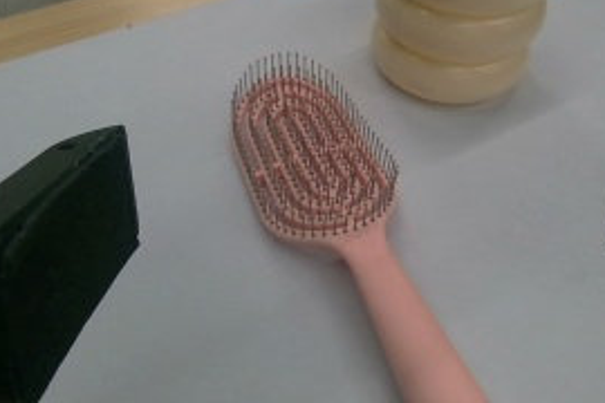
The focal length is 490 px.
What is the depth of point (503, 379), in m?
0.198
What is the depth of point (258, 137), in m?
0.280
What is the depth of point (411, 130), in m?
0.296
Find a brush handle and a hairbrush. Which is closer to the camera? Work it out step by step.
Brush handle: at (429, 370), depth ≈ 17.8 cm
Hairbrush: at (314, 160), depth ≈ 26.6 cm
Comparison: 17.8 < 26.6
Closer to the camera: brush handle
